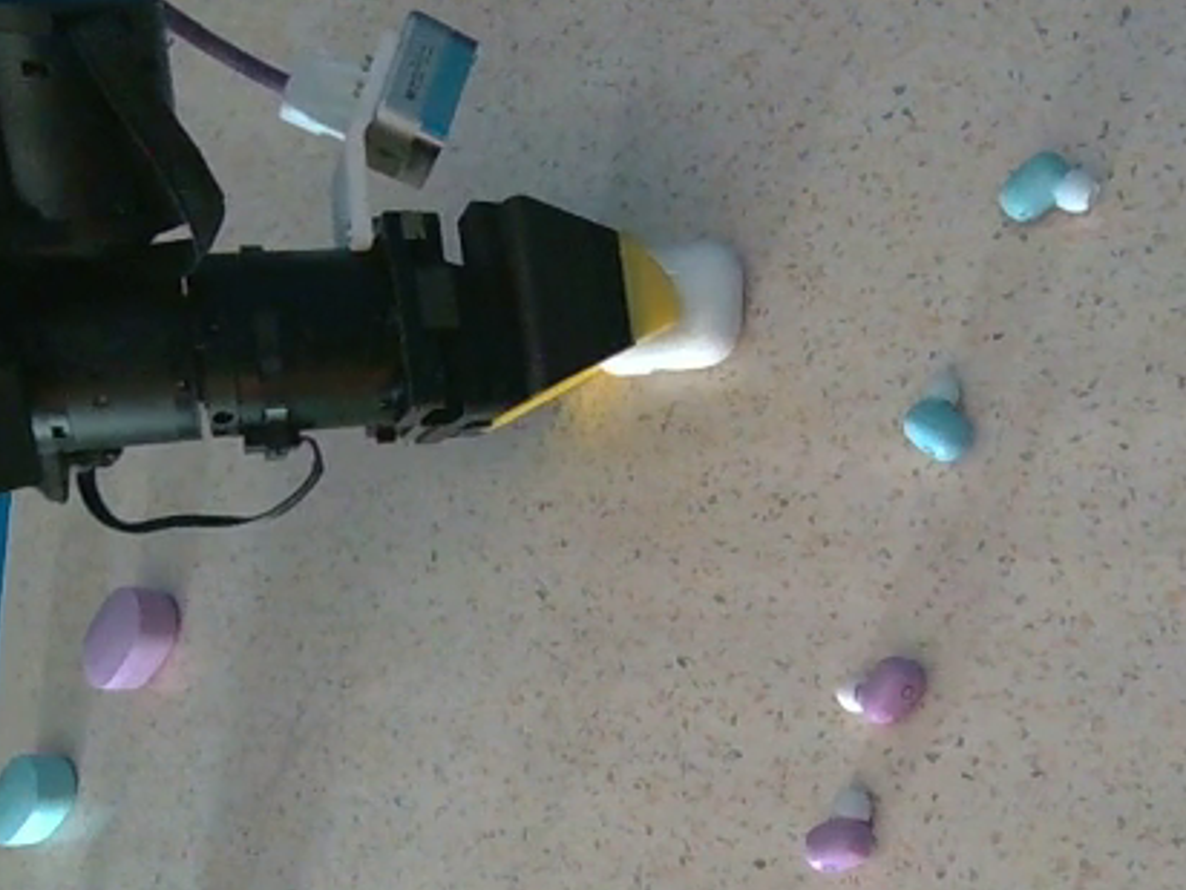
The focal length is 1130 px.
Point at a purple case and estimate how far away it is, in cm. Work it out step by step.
Position in the image: (130, 637)
Edge pixels: (133, 586), (133, 689)
Size in the image = 689 - 586 = 103 px
Real size ~ 5.4 cm
Depth = focal length * real size / size in the image = 1130 * 5.4 / 103 = 59.2 cm
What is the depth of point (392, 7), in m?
0.538
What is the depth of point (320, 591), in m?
0.521
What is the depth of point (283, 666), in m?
0.531
